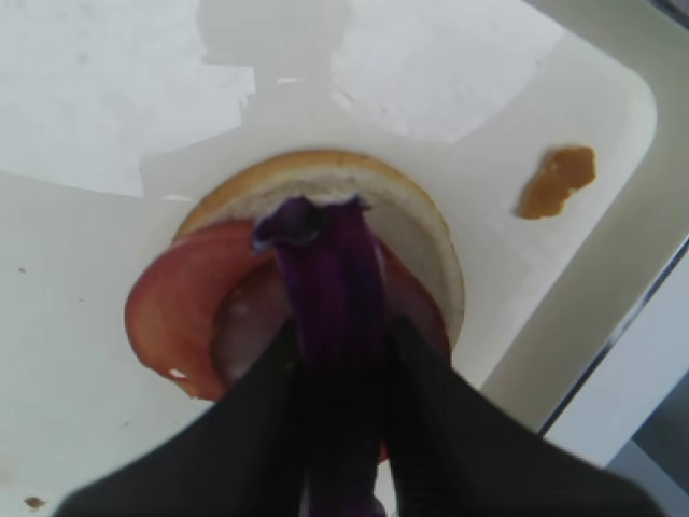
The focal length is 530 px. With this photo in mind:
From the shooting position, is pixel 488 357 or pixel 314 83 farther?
pixel 488 357

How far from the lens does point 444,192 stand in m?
0.158

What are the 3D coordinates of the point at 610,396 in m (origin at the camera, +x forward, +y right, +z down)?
(0.197, 0.098, 0.060)

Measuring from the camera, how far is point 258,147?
148 millimetres

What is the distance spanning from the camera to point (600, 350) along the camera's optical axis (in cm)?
16.3

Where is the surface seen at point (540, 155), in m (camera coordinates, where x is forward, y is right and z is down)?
(0.157, 0.058, -0.023)

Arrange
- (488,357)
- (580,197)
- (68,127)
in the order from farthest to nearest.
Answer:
(488,357), (580,197), (68,127)

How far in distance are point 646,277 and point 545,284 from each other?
2.9cm

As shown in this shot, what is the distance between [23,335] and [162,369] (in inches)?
1.95

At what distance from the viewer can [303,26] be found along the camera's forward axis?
137 millimetres

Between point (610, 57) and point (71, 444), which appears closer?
point (610, 57)

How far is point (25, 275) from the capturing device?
0.512ft

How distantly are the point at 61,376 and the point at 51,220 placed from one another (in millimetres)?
54

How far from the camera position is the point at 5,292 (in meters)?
0.158

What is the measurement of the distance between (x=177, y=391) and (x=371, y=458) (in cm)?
9.2

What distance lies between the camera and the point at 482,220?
16.3 cm

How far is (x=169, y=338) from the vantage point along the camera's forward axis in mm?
144

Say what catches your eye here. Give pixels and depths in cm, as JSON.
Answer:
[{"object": "sauce blob", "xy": [559, 181], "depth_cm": 15.8}, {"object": "tomato slice", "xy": [172, 312], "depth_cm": 14.1}, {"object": "pink meat slice", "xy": [242, 322], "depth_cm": 13.1}]
